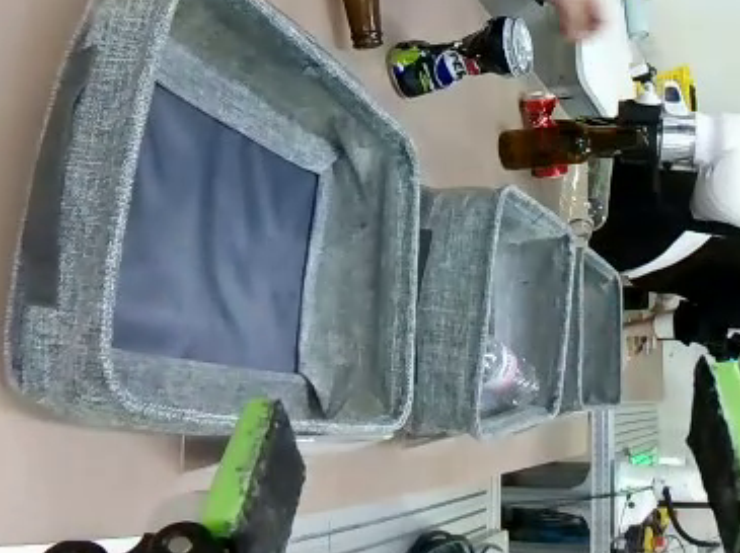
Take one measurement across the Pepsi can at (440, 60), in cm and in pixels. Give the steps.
Real span ≈ 13.9 cm
Edge pixels: (388, 71), (533, 41)
Span in the image = sqrt((533 - 388)^2 + (71 - 41)^2) = 148 px
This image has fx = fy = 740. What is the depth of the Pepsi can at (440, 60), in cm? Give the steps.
Depth = focal length * real span / span in the image = 740 * 13.9 / 148 = 69.5 cm
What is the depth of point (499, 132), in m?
0.95
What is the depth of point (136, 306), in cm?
38.2
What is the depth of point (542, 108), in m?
1.08
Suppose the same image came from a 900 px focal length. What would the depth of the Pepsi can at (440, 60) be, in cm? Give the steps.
Depth = focal length * real span / span in the image = 900 * 13.9 / 148 = 84.5 cm
